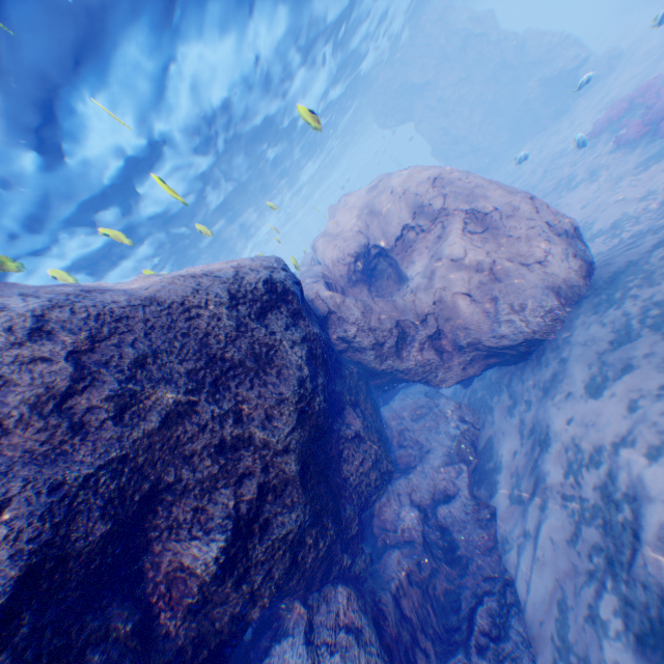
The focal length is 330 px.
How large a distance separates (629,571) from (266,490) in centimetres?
409

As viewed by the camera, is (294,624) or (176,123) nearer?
(294,624)

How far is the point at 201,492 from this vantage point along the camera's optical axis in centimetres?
364

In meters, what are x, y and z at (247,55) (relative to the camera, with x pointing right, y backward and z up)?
(-3.02, -11.85, 9.87)

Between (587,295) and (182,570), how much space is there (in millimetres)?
7870

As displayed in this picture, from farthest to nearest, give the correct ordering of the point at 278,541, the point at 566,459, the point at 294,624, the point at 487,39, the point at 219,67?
the point at 487,39 > the point at 219,67 > the point at 566,459 > the point at 294,624 > the point at 278,541

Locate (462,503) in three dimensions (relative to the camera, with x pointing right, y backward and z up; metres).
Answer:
(2.69, -6.85, -3.54)

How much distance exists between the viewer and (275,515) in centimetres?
389

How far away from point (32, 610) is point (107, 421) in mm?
1467

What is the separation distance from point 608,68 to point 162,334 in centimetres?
3193

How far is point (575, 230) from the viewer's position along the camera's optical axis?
23.9 feet

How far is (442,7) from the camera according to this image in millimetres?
26422

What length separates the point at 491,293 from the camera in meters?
6.96

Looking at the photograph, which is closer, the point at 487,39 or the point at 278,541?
the point at 278,541

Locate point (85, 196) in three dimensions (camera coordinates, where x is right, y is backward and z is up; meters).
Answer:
(-7.61, -10.26, 4.18)

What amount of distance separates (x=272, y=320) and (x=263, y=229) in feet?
106

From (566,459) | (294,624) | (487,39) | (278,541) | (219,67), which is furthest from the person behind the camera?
(487,39)

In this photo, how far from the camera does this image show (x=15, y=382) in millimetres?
3129

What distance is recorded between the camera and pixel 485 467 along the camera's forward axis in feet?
23.8

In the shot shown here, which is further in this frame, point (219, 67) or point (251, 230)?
point (251, 230)

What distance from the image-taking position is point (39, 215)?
9.32 metres

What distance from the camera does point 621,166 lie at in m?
12.2

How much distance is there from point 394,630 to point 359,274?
24.7ft
